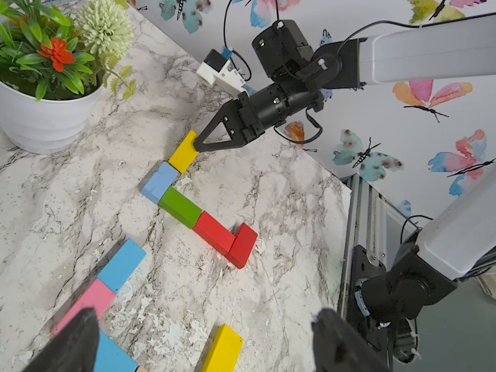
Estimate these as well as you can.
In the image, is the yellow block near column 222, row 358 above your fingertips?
no

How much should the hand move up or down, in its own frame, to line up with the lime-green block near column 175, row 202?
167 mm down

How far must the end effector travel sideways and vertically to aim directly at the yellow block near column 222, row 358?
20 mm right; 263 mm down

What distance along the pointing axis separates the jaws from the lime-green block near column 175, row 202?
288 mm

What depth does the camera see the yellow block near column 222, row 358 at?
340 mm

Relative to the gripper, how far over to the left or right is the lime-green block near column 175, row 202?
41 mm left

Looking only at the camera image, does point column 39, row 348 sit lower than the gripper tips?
yes

